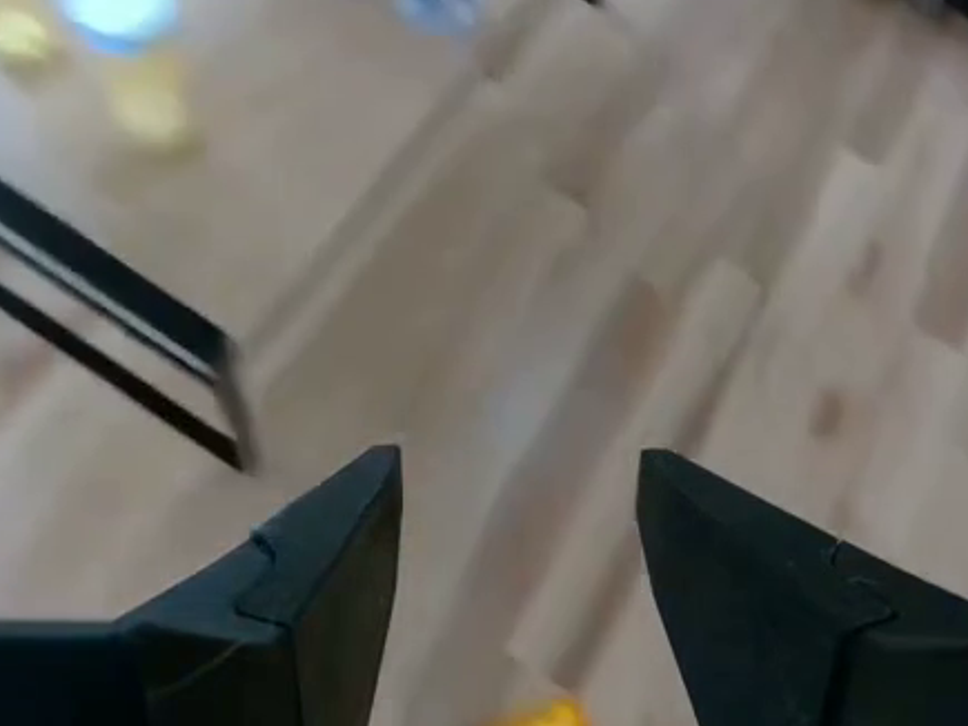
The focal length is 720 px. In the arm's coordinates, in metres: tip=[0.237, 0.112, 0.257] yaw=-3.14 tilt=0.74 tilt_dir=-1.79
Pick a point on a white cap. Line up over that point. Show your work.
White cap: pixel (119, 5)
Going straight down, the gripper lands at: (381, 587)
Error right in the picture: about -0.096 m
Error up in the picture: about 0.136 m
Picture right, in the arm's axes = (cos(yaw), sin(yaw)) = (cos(-3.14), sin(-3.14)) = (-1.000, -0.002)
Picture up, in the arm's axes = (-sin(yaw), cos(yaw)) = (0.002, -1.000)
Move = error right * picture right + error up * picture up = -0.096 * (-1.000, -0.002) + 0.136 * (0.002, -1.000) = (0.096, -0.136) m
Goal = tip + move = (0.237, 0.112) + (0.096, -0.136) = (0.333, -0.024) m
Distance to move = sqrt(0.096^2 + (-0.136)^2) = 0.166 m
Lined up before the move (within 0.02 m)? 0.166 >= 0.02, so no
